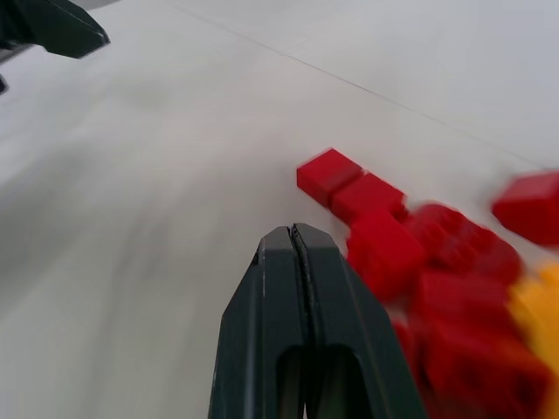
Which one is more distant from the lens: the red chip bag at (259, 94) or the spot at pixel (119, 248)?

Not in the image.

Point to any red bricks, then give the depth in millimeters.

(376, 254), 153 millimetres

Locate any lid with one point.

Not in view.

